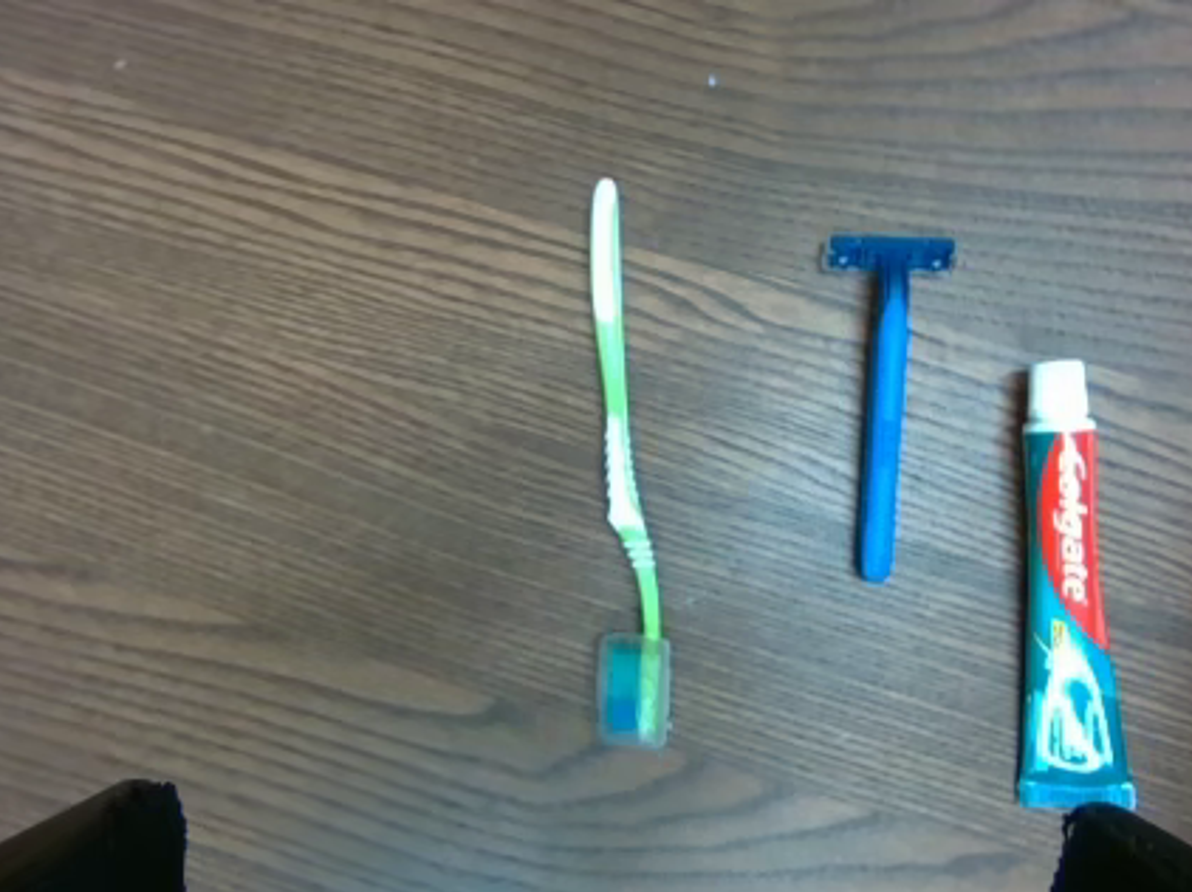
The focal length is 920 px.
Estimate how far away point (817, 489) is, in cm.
31.1
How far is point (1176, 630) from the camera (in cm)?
30.5
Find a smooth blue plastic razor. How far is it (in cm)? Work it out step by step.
Location: (891, 255)
Opposite edges: (889, 238), (889, 571)
Apparent span = 571 - 238 = 333 px
Real span ≈ 10.9 cm
Depth = focal length · real span / apparent span = 920 · 10.9 / 333 = 30.1 cm
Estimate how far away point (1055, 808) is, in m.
0.306
